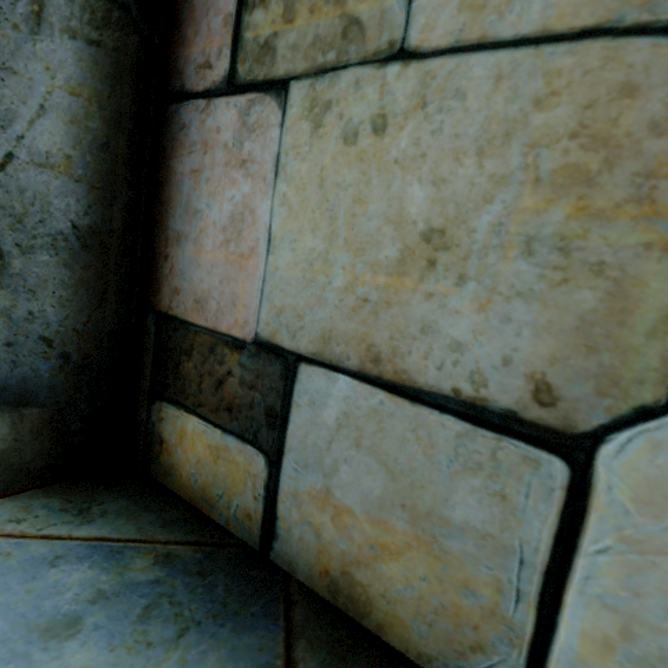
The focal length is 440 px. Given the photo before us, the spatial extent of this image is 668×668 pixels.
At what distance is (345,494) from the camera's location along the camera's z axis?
0.65 metres

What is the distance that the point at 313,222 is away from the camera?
0.68 metres

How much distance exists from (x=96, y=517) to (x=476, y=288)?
761 mm

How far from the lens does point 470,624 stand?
20.8 inches

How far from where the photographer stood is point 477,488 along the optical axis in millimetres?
521

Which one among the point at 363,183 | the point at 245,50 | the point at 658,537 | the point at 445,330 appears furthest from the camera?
the point at 245,50

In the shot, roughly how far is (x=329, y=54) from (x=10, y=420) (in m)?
0.83

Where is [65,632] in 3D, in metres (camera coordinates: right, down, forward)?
(-0.33, 0.37, 0.58)

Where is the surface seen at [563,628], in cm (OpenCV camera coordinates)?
(25, 32, 46)

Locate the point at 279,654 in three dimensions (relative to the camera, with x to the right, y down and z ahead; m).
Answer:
(-0.07, 0.41, 0.57)

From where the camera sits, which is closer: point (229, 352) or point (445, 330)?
point (445, 330)

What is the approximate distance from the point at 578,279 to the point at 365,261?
28 centimetres

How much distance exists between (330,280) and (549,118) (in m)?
0.35

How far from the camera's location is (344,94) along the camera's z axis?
64 cm

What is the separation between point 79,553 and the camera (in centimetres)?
73

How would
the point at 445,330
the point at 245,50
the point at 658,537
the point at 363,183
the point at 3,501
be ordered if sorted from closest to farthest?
the point at 658,537
the point at 445,330
the point at 363,183
the point at 245,50
the point at 3,501

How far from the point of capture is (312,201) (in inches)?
26.8

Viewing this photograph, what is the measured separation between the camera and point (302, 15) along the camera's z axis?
686mm

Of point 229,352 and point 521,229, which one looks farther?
point 229,352

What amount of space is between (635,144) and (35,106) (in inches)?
37.0

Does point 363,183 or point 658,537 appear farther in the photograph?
point 363,183

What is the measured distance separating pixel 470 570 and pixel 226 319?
1.83ft

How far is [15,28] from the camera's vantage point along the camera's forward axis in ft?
2.65
